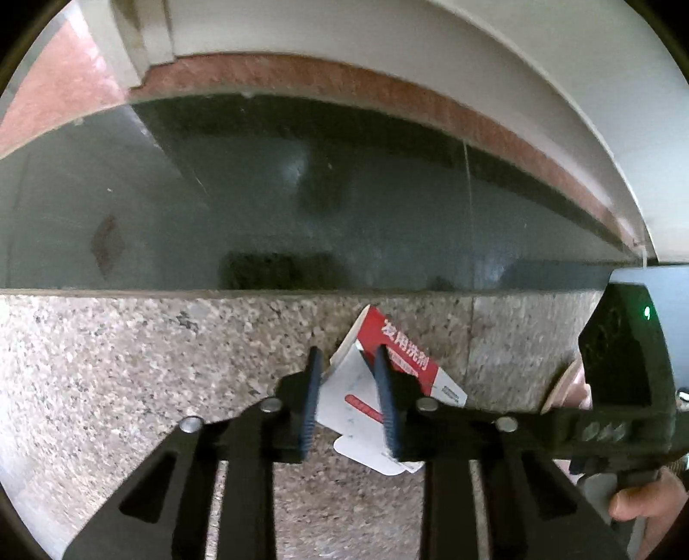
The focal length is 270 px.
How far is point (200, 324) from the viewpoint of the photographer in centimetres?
10.9

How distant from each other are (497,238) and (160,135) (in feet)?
0.700

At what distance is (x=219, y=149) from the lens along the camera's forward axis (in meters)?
0.104

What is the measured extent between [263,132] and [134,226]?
7.8 cm

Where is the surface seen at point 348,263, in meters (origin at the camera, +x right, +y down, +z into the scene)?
(0.001, -0.012, 0.128)

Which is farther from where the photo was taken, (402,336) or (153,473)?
(402,336)

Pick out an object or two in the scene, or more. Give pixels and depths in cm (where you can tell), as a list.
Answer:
- dark glass pane (258, 194)
- speckled granite counter (129, 366): 9.6 cm
- flattened red-and-white carton (405, 344): 13.9 cm

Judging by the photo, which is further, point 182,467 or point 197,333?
point 197,333

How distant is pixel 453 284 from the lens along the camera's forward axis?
0.486 ft

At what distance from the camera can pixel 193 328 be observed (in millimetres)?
108

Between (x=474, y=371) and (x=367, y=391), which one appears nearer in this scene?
(x=367, y=391)

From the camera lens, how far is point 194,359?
108 mm

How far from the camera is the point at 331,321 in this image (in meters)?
0.128

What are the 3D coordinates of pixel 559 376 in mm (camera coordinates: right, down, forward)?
(239, 99, 213)

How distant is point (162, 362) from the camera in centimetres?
10.3

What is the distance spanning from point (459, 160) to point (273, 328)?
0.151 metres

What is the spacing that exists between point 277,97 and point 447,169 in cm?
10.8

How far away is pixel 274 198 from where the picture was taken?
11.5 centimetres
